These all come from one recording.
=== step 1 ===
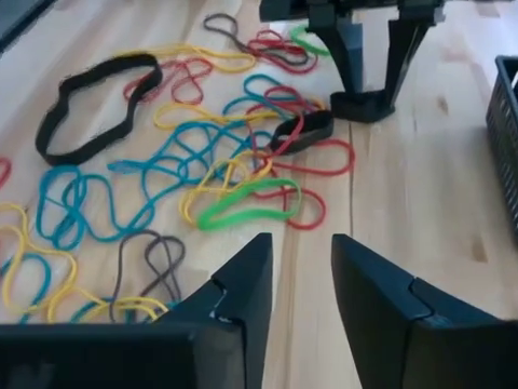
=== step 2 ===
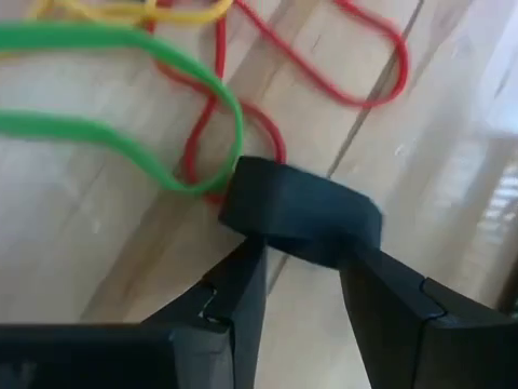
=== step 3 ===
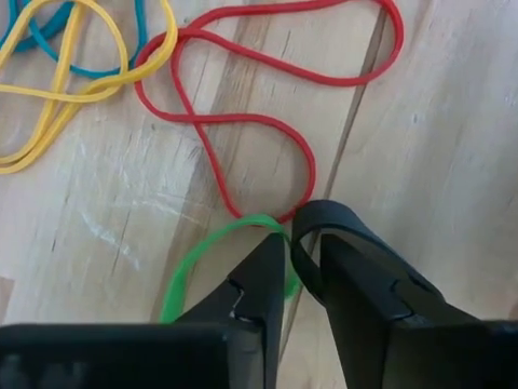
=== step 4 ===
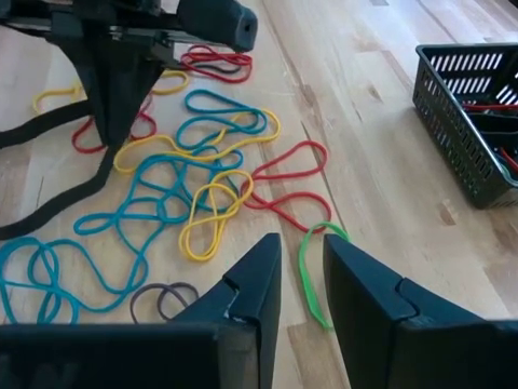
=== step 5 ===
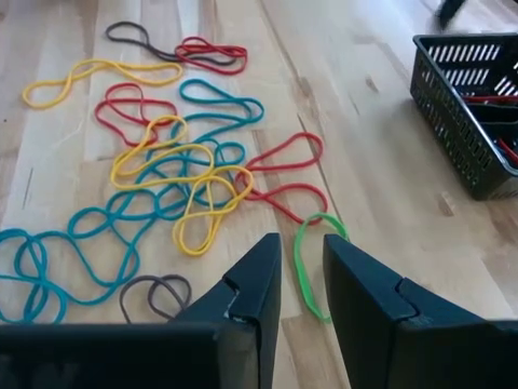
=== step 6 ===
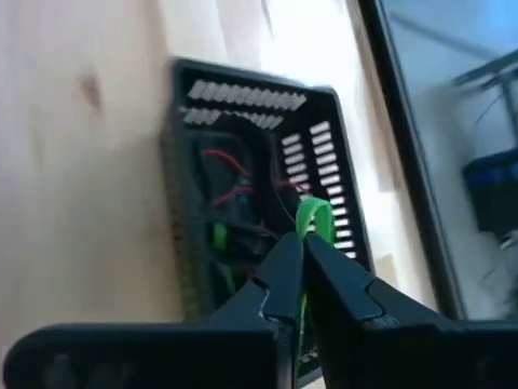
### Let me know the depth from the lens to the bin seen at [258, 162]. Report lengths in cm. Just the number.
22.3

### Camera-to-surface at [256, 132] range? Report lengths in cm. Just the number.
22.2

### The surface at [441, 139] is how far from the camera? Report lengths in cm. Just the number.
217.7

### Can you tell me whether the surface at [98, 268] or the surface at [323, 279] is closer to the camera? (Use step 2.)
surface at [98, 268]

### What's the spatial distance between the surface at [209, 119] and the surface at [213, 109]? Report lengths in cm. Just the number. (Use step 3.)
0.4

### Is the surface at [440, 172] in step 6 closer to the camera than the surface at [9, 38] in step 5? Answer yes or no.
no

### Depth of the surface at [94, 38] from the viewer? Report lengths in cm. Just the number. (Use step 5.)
36.1

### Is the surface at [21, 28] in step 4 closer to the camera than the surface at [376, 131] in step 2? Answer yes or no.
no

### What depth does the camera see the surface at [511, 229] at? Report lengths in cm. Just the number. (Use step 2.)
15.5

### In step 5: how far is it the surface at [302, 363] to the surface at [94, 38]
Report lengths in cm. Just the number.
35.6

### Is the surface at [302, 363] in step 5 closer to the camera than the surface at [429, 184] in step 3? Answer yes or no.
no

